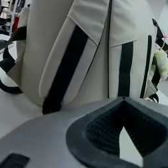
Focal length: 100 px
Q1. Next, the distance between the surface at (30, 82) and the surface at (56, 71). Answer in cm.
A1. 7.1 centimeters

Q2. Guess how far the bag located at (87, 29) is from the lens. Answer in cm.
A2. 14.6 centimeters

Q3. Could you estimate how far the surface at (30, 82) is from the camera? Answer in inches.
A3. 7.9 inches

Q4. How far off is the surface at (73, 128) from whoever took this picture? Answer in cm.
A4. 7.3 centimeters

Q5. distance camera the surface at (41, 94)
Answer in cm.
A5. 19.0 centimeters

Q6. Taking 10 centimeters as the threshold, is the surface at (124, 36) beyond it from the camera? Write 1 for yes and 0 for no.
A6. 1

